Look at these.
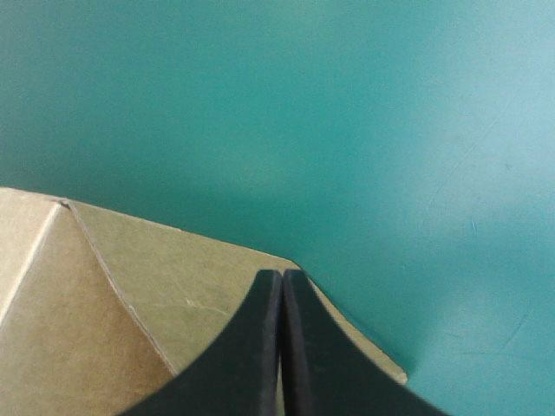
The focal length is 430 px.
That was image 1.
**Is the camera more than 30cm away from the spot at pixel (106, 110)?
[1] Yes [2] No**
1

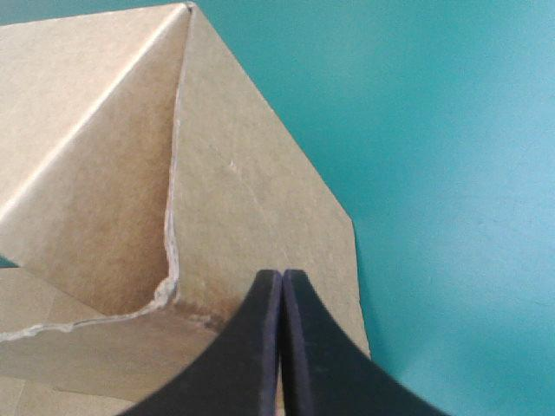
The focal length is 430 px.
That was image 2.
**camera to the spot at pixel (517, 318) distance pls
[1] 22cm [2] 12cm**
1

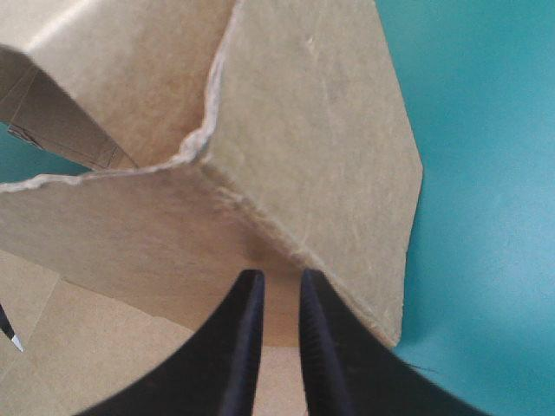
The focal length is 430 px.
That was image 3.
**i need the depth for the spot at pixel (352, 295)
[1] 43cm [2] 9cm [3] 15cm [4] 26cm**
3

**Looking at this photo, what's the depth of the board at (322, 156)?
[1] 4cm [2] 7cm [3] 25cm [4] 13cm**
4

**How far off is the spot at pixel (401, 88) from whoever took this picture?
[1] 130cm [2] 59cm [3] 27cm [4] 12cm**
3

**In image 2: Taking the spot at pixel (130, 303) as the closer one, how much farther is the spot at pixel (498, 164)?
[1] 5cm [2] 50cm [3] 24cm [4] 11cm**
4

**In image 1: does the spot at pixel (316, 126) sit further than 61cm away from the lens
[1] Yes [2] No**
2

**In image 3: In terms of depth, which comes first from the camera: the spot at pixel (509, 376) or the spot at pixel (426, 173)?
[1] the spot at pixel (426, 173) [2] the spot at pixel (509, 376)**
2

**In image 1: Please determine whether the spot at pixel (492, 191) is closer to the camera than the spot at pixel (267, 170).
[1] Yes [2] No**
1

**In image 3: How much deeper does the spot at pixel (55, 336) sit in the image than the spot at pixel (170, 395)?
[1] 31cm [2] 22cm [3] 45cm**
1

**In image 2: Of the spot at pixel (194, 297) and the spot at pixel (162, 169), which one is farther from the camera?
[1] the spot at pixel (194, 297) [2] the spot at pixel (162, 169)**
2

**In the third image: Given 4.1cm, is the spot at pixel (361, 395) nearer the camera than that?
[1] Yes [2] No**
2

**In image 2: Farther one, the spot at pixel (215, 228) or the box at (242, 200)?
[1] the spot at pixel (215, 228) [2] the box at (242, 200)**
2

